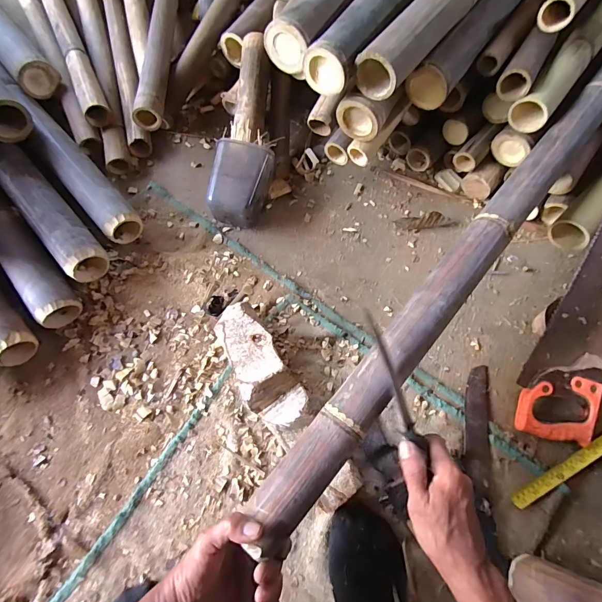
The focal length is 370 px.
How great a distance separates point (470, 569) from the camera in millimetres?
375

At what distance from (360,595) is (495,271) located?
0.569 meters

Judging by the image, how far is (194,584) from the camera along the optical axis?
15.02 inches

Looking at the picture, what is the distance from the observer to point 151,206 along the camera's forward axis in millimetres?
723

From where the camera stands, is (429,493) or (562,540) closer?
(429,493)

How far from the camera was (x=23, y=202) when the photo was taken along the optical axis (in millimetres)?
615

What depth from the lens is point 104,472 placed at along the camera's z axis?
556 millimetres

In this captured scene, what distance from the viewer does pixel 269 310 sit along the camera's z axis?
66.1 cm

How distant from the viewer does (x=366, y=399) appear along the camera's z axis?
17.68 inches

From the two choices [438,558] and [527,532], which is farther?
[527,532]

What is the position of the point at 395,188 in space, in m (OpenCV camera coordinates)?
(0.201, -0.241, 0.774)

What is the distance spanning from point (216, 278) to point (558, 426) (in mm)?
614

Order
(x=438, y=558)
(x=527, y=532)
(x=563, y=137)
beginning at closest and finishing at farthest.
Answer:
(x=438, y=558)
(x=527, y=532)
(x=563, y=137)

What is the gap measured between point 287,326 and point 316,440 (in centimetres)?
24.6

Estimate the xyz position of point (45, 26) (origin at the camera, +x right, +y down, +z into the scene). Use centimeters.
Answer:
(-60.4, -65.0, 84.4)

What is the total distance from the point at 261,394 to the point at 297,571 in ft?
0.800

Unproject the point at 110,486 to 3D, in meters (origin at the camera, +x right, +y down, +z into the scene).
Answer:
(-0.280, 0.272, 0.552)

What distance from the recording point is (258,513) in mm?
407

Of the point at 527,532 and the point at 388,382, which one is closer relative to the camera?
the point at 388,382

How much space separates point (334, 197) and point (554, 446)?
1.898 feet

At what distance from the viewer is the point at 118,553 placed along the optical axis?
52.0 cm

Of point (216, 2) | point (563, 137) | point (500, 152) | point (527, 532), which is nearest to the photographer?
point (527, 532)

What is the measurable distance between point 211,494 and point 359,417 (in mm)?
276
